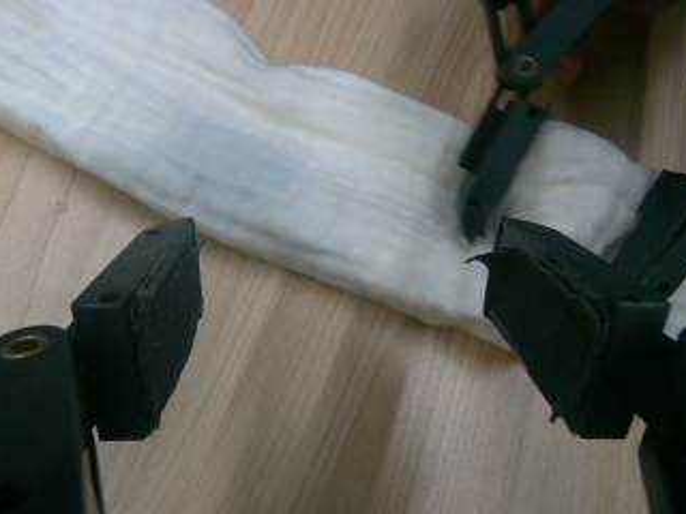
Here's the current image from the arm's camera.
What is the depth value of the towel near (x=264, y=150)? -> 14.3 cm
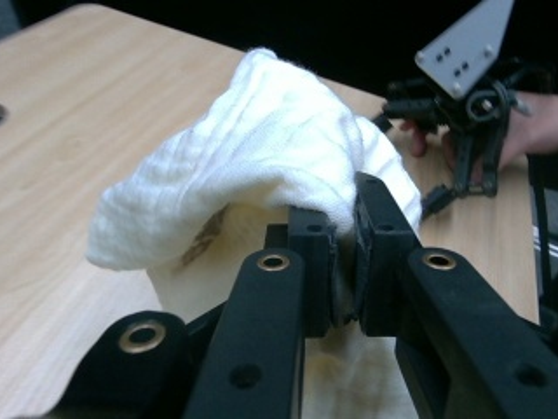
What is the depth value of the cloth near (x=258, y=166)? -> 10.1 cm
